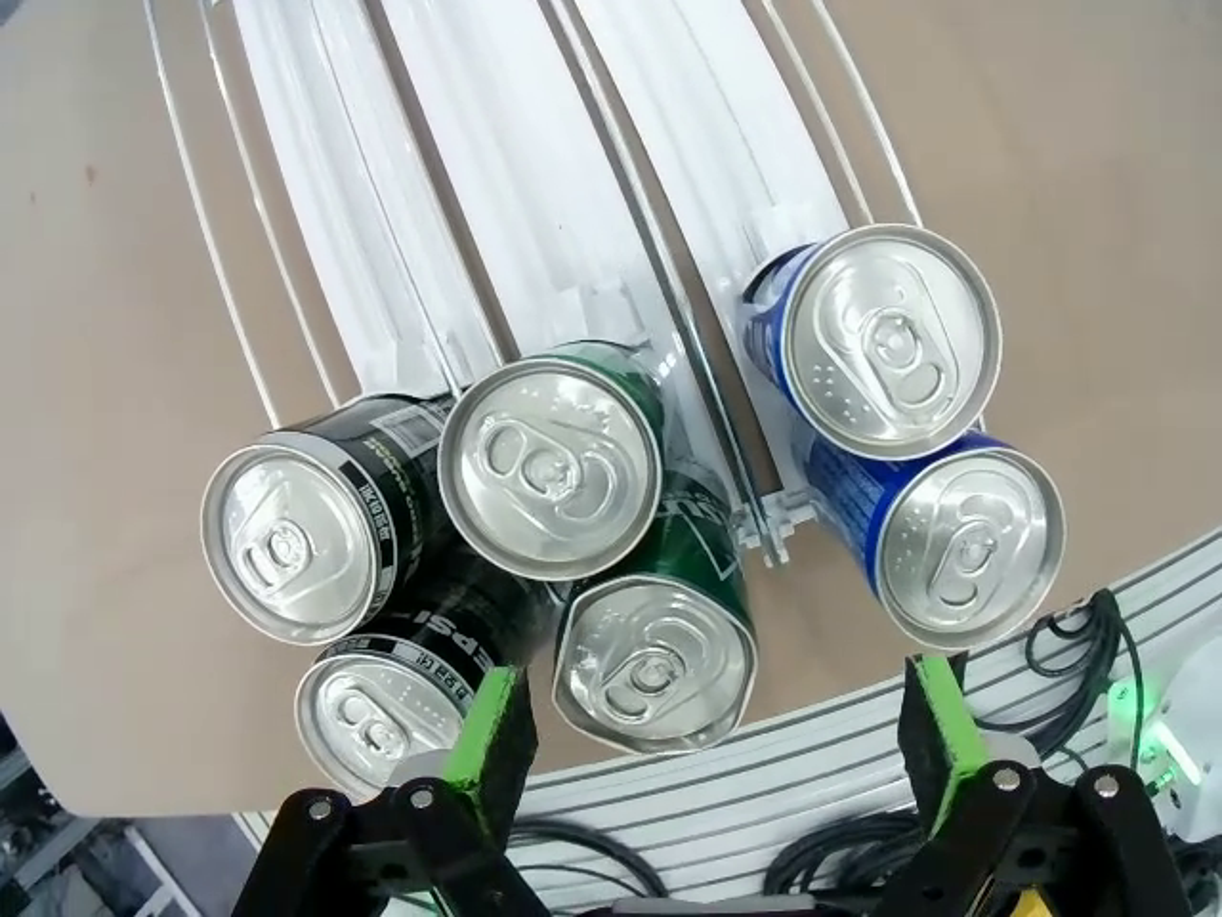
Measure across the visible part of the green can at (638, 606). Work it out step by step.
Real size: about 4.3 cm
Edges: (569, 606), (747, 606)
Size in pixels = 747 - 569 = 178 px
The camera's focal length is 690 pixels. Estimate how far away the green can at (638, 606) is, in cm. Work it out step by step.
Depth = focal length * real size / size in pixels = 690 * 4.3 / 178 = 16.7 cm
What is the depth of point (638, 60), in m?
0.251
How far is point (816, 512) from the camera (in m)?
0.276
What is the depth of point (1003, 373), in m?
0.271
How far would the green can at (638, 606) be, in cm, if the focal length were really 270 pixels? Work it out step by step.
Depth = focal length * real size / size in pixels = 270 * 4.3 / 178 = 6.5 cm
